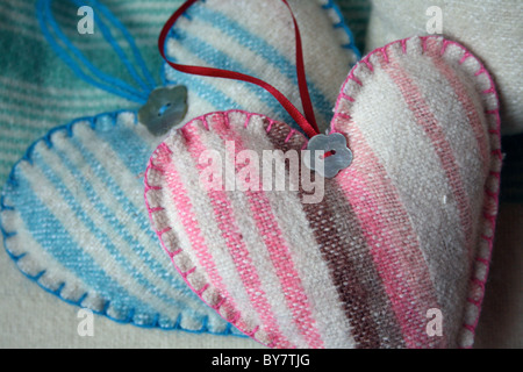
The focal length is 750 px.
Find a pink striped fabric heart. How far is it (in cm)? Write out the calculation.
Location: (362, 215)
Endpoints: (173, 260), (498, 159)
Apparent size = √((498 - 173)² + (260 - 159)²) = 340 px
Real size ≈ 9.3 cm
Depth = focal length × real size / apparent size = 750 × 9.3 / 340 = 20.5 cm
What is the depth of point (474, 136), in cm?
21.3
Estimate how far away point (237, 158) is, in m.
0.21
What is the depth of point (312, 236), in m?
0.20
